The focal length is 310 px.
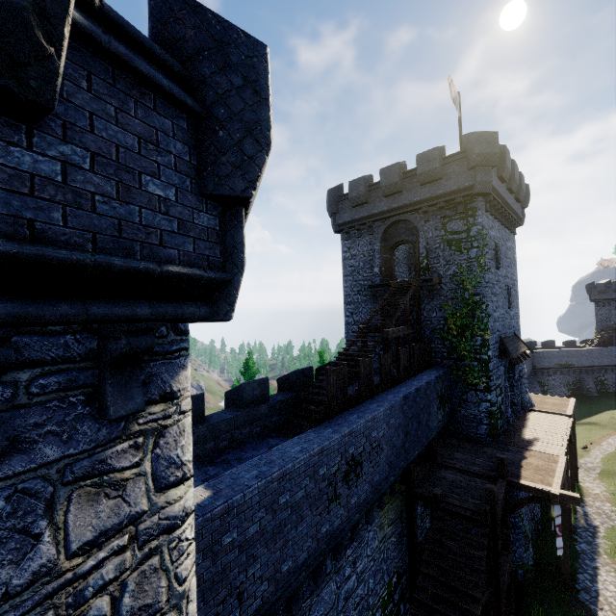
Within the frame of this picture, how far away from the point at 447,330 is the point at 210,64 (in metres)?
18.2

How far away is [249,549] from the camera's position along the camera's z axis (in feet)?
20.1

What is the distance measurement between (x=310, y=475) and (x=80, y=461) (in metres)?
6.24

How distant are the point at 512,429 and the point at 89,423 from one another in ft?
75.1

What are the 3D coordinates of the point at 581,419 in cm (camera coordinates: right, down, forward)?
(3406, 1383, 3831)

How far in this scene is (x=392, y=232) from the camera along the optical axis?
2147 centimetres

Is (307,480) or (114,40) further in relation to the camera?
(307,480)

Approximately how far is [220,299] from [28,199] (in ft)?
5.89

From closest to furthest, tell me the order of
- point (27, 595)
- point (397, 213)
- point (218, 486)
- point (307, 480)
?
point (27, 595), point (218, 486), point (307, 480), point (397, 213)

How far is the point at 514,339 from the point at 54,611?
81.9ft

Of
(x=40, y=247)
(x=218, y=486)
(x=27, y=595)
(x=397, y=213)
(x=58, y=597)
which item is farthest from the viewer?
(x=397, y=213)

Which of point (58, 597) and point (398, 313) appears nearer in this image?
point (58, 597)

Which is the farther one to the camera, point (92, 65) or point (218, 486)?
point (218, 486)

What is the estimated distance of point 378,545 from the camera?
37.5 ft

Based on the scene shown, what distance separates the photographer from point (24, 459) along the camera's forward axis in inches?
89.2

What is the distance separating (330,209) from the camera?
923 inches

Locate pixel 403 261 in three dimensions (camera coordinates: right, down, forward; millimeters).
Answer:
(8595, -4189, 27641)

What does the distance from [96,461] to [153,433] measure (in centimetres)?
54

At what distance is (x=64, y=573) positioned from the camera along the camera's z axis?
245cm

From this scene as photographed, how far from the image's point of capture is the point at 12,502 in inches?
86.6

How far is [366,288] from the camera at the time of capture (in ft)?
73.5

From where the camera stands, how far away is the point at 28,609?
225 centimetres

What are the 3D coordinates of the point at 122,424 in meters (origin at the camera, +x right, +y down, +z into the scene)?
(-1.74, 1.10, 2.90)
